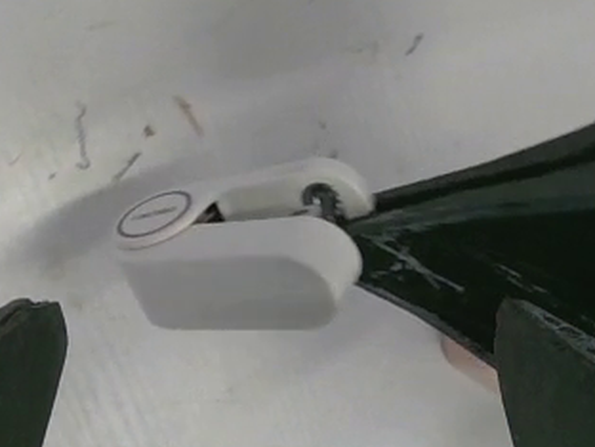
[request] What's the camera depth reading for the surface at [161, 444], in centimetres? Reply in plain English.
[reply] Relative to the camera, the surface at [161, 444] sits at a depth of 24.7 centimeters.
[request] What's the camera depth reading for the surface at [96, 384], in centimetres? Reply in plain English.
[reply] Relative to the camera, the surface at [96, 384] sits at a depth of 23.4 centimeters.
[request] What's the camera depth reading for the surface at [405, 319], in centimetres? Reply in plain English.
[reply] Relative to the camera, the surface at [405, 319] sits at a depth of 31.2 centimeters.
[request] What's the camera depth reading for the surface at [538, 136], in centimetres? Reply in plain English.
[reply] Relative to the camera, the surface at [538, 136] sits at a depth of 36.4 centimeters.
[request] What's the camera depth reading for the surface at [334, 426], in centimetres? Reply in plain English.
[reply] Relative to the camera, the surface at [334, 426] sits at a depth of 29.0 centimeters.
[request] What's the camera depth reading for the surface at [422, 426], in centimetres? Reply in plain English.
[reply] Relative to the camera, the surface at [422, 426] sits at a depth of 31.8 centimeters.
